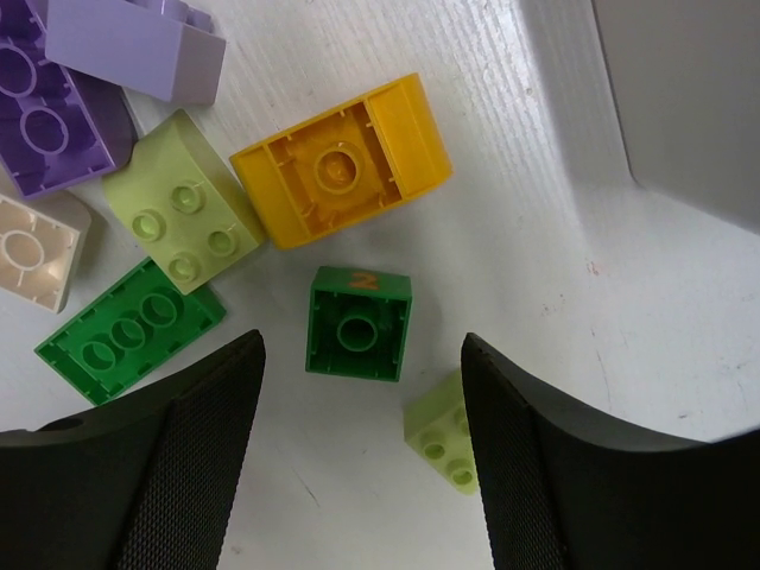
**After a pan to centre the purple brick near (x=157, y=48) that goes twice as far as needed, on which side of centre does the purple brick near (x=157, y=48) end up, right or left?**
Right

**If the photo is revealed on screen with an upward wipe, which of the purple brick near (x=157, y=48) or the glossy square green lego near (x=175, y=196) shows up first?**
The glossy square green lego

